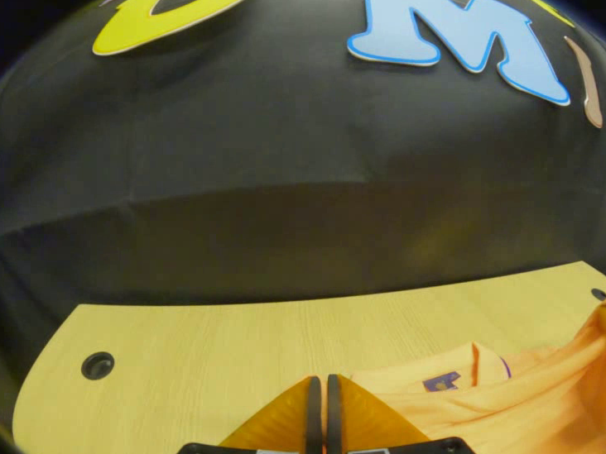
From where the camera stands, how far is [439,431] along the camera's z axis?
134 mm

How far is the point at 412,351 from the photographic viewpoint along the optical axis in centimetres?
25.2

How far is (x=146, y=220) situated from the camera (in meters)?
0.31

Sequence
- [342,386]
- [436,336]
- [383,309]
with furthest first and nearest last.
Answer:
[383,309]
[436,336]
[342,386]

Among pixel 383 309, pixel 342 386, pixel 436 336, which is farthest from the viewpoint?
pixel 383 309

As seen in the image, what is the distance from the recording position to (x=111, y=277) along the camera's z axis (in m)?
0.34

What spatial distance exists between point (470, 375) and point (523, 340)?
4.88 inches

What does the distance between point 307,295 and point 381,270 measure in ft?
0.38

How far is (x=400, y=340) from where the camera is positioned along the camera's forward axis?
27.3 centimetres

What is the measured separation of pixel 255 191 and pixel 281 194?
0.03 metres

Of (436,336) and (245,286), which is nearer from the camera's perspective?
(436,336)

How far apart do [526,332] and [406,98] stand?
391 mm

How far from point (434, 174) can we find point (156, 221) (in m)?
0.37

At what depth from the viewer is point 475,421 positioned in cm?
13.2

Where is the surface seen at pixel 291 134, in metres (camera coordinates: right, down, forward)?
(-0.014, -0.120, 0.285)

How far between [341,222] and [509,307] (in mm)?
308

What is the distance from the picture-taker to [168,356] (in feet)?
0.82

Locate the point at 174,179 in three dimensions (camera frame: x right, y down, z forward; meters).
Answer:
(-0.159, -0.071, 0.298)

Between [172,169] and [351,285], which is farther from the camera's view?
[351,285]

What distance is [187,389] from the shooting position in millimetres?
207

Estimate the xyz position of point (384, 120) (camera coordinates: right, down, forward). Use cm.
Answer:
(9.3, -14.8, 28.3)

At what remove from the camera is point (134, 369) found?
0.22 metres
